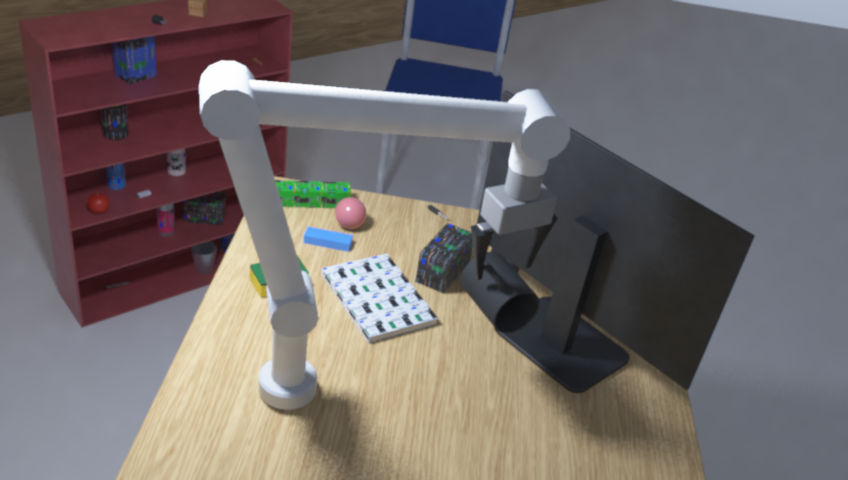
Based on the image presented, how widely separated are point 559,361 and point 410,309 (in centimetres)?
29.1

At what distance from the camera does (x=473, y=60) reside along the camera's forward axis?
4.759 metres

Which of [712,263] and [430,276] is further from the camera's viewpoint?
[430,276]

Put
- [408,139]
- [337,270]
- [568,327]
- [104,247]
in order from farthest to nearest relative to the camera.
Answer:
[408,139]
[104,247]
[337,270]
[568,327]

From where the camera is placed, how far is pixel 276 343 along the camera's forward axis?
1.378 m

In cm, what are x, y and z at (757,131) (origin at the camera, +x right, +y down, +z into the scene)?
(171.0, -55.6, 450.1)

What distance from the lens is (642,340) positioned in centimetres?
148.7

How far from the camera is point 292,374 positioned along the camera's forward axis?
4.623 feet

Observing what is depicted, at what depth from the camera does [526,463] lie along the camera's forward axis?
4.606 feet

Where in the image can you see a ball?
(350,213)

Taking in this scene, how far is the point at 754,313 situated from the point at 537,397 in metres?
2.002

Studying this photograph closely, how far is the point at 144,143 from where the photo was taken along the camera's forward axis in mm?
2598

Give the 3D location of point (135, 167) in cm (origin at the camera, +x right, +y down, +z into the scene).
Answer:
(-91.3, -22.9, 277.8)

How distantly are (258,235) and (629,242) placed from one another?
60.6 cm

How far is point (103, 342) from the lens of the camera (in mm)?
2699

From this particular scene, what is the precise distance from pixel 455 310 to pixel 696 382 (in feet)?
4.960

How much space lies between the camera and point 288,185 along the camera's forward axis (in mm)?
1885

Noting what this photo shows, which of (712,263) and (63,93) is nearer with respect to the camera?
(712,263)
